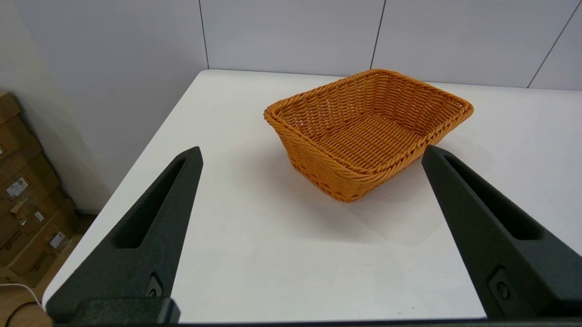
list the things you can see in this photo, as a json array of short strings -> ["woven basket", "white table", "black gripper fingers", "cardboard boxes", "grey wall panels", "cable"]
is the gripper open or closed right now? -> it's open
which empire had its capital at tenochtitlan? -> the aztec empire had its capital at tenochtitlan.
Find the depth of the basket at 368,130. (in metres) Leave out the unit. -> 0.542
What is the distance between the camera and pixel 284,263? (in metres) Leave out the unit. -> 0.328
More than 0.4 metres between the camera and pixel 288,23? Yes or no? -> yes
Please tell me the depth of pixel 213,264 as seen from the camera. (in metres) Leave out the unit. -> 0.320
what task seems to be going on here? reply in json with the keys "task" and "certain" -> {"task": "possibly reaching for the basket or getting ready to put something in it", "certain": false}
